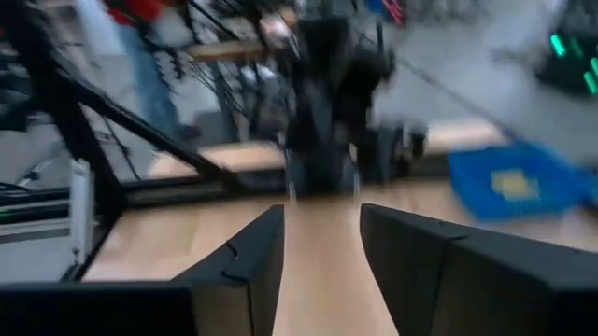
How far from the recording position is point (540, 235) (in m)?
0.396

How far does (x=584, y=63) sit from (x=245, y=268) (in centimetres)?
373.5

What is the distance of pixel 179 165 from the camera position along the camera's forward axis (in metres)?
0.616

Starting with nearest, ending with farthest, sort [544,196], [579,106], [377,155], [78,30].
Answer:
[377,155]
[544,196]
[579,106]
[78,30]

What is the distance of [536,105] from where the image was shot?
2.624 meters

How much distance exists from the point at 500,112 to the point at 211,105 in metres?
2.402

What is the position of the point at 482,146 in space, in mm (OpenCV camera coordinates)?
(302, -35, 494)

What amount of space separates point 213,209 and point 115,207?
0.546 ft

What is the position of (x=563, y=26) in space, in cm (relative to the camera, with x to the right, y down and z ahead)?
(241.8, -127.8, 274.2)

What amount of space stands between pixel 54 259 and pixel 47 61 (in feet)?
0.911

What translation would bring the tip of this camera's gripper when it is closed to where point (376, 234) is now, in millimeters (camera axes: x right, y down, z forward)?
(13, 2, -18)

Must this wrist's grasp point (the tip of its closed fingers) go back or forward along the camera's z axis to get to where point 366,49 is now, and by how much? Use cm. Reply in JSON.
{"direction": "forward", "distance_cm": 18.6}

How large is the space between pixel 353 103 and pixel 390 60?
0.056 m

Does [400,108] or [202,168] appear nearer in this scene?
[202,168]

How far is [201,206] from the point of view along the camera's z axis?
509mm

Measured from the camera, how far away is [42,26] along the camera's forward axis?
1.214ft

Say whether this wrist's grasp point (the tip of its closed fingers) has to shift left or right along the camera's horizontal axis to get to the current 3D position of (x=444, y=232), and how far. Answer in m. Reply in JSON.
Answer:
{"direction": "right", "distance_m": 0.023}

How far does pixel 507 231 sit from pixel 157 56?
1.821m

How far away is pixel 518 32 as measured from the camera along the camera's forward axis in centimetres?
388.1

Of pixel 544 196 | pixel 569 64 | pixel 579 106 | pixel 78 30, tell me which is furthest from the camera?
pixel 78 30

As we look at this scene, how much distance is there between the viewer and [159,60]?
1.713 meters

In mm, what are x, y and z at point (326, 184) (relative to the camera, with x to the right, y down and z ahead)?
(48, 29, 507)

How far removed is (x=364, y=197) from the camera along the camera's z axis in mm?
490

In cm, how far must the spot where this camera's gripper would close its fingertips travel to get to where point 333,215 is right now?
36.1

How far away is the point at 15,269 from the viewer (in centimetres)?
43.0

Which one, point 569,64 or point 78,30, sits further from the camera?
point 78,30

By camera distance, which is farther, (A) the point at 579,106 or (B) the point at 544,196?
(A) the point at 579,106
